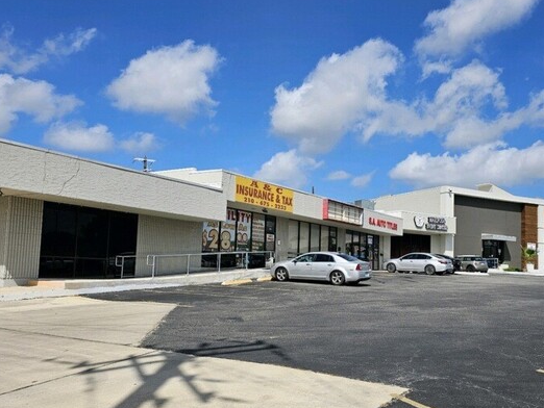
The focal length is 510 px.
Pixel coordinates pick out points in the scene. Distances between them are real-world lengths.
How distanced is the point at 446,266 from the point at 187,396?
104 feet

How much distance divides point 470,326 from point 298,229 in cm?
2175

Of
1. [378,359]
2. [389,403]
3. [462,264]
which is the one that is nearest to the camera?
[389,403]

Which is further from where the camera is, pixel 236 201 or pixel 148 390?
pixel 236 201

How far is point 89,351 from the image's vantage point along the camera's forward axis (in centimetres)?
840

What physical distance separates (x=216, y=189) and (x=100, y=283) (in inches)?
280

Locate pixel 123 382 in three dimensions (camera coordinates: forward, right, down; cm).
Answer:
(646, -185, 225)

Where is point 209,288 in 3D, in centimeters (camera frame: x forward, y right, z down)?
(1978, -236, 331)

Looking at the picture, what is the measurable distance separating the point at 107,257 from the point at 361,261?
10960mm

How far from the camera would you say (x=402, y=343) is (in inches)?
347

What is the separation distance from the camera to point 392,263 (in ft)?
121

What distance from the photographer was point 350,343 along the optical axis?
888cm

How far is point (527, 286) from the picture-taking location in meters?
23.8

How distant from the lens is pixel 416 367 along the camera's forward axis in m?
7.04

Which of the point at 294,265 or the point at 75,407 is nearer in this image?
the point at 75,407

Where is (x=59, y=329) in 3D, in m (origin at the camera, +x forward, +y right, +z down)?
(10.60, -4.25, 2.56)

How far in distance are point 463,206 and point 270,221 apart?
2773 centimetres

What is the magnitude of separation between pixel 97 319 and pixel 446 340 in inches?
307

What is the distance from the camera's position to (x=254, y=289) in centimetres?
1959

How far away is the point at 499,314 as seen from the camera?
12.7 m

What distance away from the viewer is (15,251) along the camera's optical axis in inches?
724

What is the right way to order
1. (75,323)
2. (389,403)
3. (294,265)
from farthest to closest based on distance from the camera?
(294,265), (75,323), (389,403)
